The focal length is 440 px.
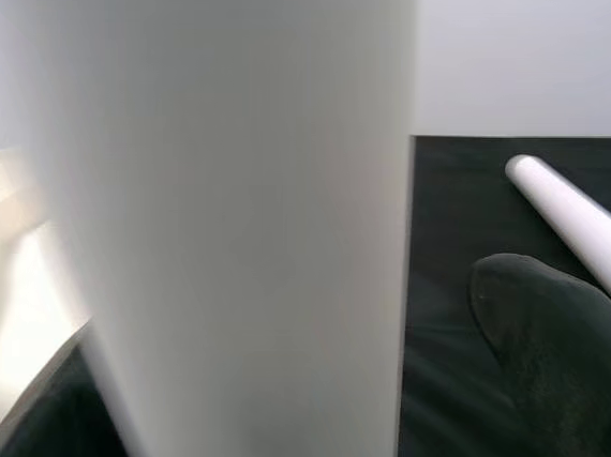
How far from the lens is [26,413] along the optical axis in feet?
0.204

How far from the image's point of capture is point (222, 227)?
4.3cm

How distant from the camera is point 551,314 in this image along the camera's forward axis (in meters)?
0.069

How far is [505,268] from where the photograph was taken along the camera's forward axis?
0.085 m

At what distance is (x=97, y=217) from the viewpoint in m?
0.051

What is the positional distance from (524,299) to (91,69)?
7.4 centimetres

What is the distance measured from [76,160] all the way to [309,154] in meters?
0.028

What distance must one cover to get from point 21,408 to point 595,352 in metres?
0.086

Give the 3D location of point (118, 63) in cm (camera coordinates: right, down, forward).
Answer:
(-1.7, -1.5, 3.9)

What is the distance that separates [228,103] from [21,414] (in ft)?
0.187

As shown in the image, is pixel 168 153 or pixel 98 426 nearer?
pixel 168 153

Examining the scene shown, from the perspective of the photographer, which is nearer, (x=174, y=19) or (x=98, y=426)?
(x=174, y=19)

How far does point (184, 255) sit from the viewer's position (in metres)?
0.045

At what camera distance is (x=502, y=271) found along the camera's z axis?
0.277 feet

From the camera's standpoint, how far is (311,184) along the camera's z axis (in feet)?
0.147

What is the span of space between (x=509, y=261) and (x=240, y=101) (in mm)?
69

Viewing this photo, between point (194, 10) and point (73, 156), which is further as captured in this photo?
point (73, 156)

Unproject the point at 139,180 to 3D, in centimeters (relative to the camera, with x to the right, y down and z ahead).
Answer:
(-1.6, -0.5, 4.2)

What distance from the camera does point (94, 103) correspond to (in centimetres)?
4.4

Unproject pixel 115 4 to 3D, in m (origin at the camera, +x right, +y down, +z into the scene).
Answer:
(-0.017, -0.019, 0.038)
